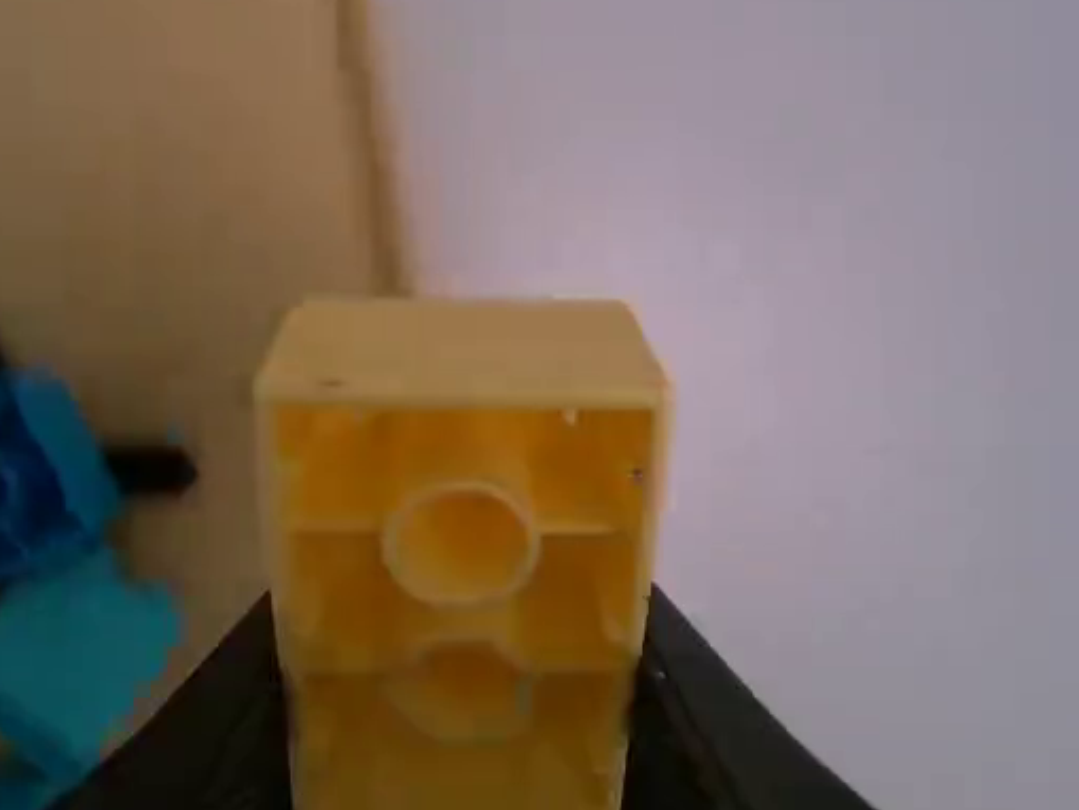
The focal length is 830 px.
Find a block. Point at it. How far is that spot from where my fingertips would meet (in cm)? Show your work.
Where the fingertips would meet: pixel (461, 616), depth ~ 9.5 cm
Block: pixel (465, 450), depth ~ 6.6 cm
Forward = object depth - fingertip depth = 6.6 - 9.5 = -2.9 cm
Right of the fingertips ~ 0.0 cm
Down from the fingertips ~ -2.4 cm
Distance = sqrt(forward**2 + right**2 + down**2) = sqrt((-2.9)**2 + 0.0**2 + (-2.4)**2) = 3.8 cm
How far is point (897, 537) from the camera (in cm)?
19.8
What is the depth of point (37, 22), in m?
0.172
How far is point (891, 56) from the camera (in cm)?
19.2
